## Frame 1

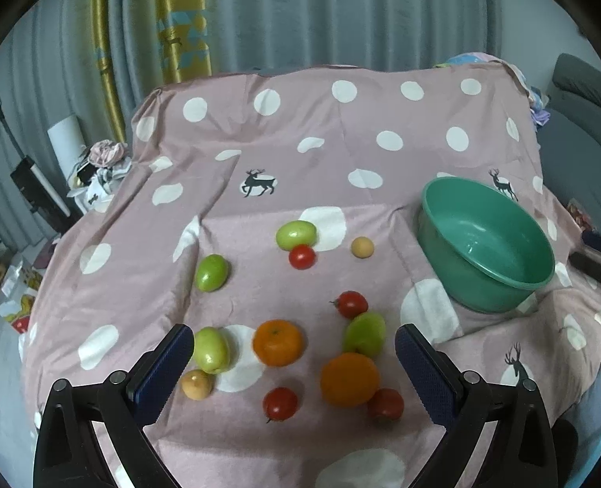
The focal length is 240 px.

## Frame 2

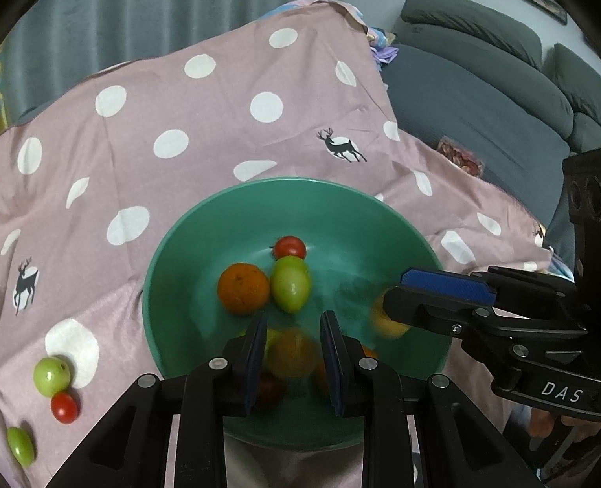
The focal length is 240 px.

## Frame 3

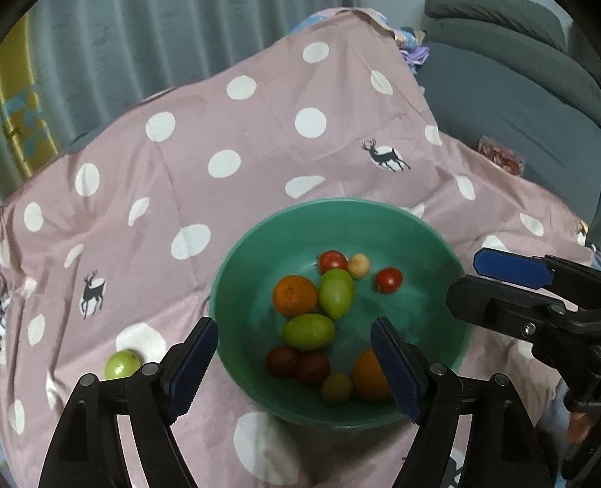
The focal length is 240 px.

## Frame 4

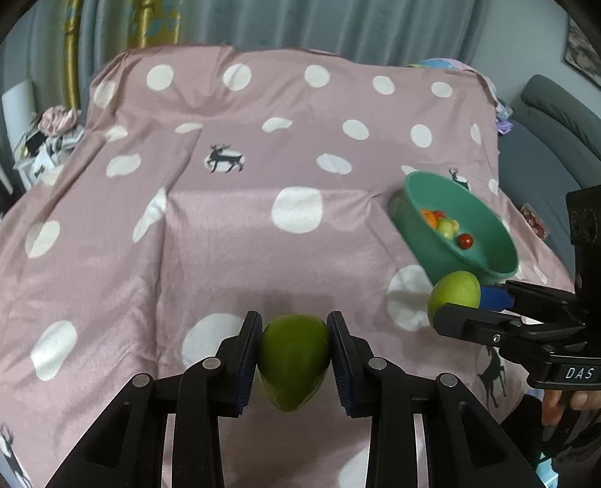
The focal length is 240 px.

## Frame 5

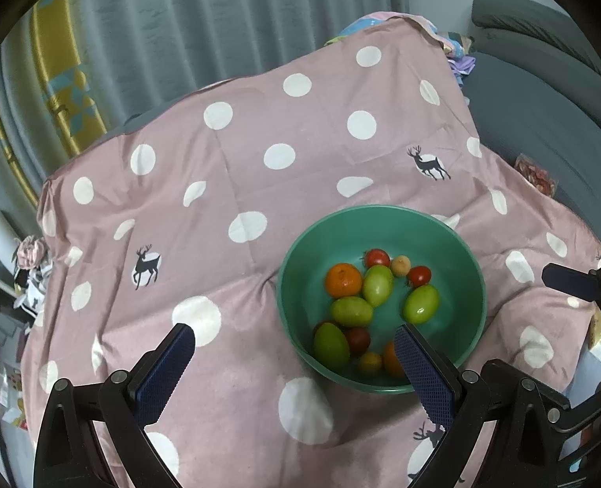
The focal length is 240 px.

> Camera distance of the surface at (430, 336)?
23.0 centimetres
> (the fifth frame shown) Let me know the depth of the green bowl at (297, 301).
25.6 centimetres
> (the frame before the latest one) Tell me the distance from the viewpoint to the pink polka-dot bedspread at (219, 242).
26.1 centimetres
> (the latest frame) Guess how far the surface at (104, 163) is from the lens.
41.2 centimetres
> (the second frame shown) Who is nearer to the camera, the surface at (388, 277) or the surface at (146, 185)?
the surface at (388, 277)
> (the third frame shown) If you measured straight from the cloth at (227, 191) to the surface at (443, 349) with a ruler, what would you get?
39.4 centimetres
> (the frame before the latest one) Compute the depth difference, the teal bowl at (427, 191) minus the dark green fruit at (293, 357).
26.1 centimetres
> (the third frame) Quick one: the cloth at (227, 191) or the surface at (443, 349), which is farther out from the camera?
the cloth at (227, 191)
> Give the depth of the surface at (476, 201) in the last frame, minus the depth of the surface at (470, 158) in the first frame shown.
-13.2 centimetres
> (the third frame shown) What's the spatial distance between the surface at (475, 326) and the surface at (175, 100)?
65.6 centimetres
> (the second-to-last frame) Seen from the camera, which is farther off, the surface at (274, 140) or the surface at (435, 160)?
the surface at (435, 160)
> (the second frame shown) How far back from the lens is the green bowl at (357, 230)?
22.8 centimetres
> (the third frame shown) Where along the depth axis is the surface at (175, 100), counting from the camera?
42.4 centimetres
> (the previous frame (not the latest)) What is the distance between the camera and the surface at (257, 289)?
23.1 centimetres
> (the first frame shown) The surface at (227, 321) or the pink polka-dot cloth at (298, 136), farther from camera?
the pink polka-dot cloth at (298, 136)
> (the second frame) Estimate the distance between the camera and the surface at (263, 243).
23.8 centimetres
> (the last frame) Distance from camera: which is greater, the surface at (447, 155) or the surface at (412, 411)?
the surface at (447, 155)
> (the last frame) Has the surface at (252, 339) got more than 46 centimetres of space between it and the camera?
nope
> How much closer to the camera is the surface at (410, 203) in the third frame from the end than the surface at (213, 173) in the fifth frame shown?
13.4 centimetres
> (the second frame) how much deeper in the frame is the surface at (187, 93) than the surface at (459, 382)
21.9 centimetres
